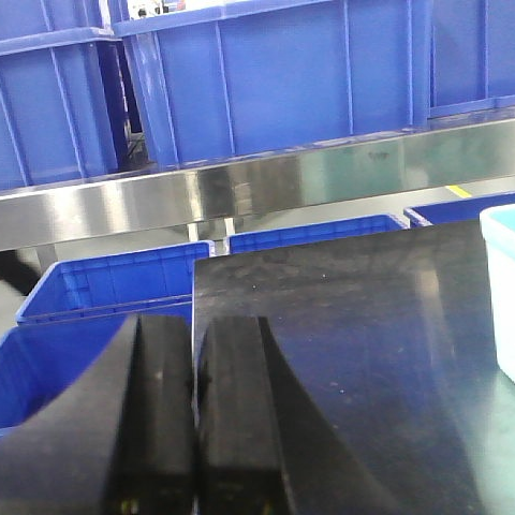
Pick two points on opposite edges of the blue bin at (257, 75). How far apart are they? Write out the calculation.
Physical size ≈ 32.1 cm
Endpoints: (136, 95), (430, 48)
Apparent size = √((430 - 136)² + (95 - 48)²) = 298 px
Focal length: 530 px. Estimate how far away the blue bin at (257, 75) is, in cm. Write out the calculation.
Distance from the camera = focal length × physical size / apparent size = 530 × 32.1 / 298 = 57.1 cm
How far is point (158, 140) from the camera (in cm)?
61.1
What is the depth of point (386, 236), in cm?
57.6
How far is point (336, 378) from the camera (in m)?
0.37
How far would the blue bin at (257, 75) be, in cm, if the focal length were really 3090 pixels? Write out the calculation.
Distance from the camera = focal length × physical size / apparent size = 3090 × 32.1 / 298 = 332.8 cm
